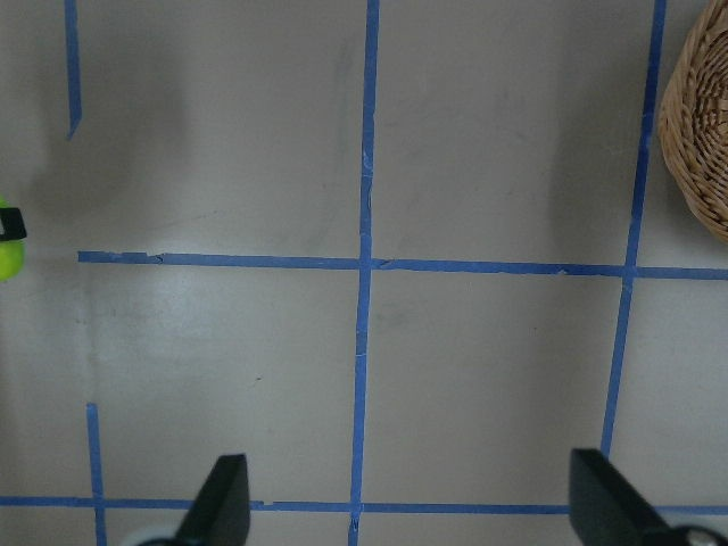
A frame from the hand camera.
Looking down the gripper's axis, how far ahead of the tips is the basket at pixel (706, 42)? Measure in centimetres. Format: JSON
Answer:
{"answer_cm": 23.3}
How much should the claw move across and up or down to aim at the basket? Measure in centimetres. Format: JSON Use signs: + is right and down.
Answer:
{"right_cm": 22.5, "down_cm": -19.8}
